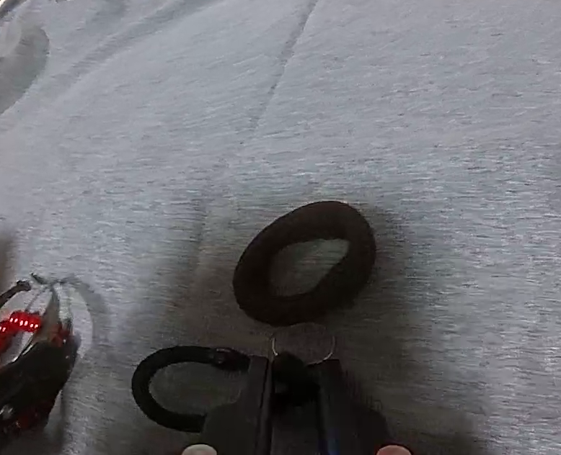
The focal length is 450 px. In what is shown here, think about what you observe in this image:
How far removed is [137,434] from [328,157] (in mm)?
133

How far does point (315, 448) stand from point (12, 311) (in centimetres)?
16.9

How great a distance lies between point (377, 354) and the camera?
0.130 metres

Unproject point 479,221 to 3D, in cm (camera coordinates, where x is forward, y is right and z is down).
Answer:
(14.7, 7.1, -0.3)

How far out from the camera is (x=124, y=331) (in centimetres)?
16.2

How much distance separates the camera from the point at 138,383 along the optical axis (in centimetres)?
13.6

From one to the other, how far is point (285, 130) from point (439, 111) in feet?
0.239

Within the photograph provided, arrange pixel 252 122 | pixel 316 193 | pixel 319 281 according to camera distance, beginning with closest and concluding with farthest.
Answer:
1. pixel 319 281
2. pixel 316 193
3. pixel 252 122

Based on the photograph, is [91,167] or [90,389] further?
[91,167]

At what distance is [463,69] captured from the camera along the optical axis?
205 millimetres

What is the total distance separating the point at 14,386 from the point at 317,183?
0.458ft

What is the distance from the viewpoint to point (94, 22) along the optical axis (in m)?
0.410

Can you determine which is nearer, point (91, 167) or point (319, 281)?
point (319, 281)

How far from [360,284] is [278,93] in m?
0.129

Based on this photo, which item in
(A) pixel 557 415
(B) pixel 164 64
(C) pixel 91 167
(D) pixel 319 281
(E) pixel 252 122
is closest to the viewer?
(A) pixel 557 415

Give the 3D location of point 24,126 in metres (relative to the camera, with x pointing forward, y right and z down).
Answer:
(0.332, -0.222, -0.091)

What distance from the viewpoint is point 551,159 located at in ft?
0.507

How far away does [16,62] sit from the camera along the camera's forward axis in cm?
40.6

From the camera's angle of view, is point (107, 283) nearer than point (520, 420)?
No

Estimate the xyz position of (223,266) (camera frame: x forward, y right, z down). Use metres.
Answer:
(0.166, -0.021, 0.015)

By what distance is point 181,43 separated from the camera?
32.3cm

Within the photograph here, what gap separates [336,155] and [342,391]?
0.365 ft

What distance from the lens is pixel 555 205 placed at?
142 millimetres
